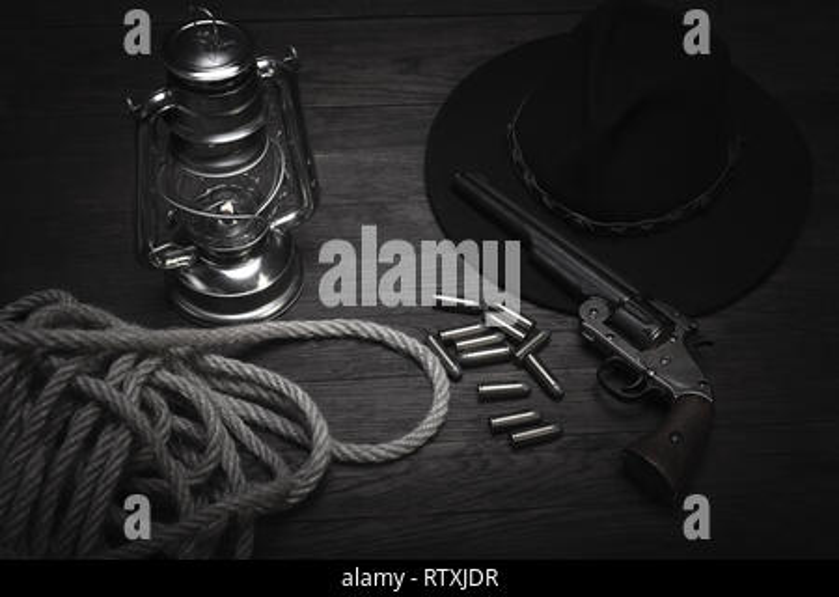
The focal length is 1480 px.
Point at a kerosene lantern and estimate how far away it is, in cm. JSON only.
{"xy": [224, 176], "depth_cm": 112.6}
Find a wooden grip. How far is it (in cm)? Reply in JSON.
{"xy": [672, 448], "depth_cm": 107.2}
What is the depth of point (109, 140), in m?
1.28
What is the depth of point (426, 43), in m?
1.34
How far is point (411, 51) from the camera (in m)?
1.34
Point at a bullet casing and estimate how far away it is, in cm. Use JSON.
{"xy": [536, 435], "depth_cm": 111.7}
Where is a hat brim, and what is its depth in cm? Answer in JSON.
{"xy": [649, 258], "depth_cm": 118.9}
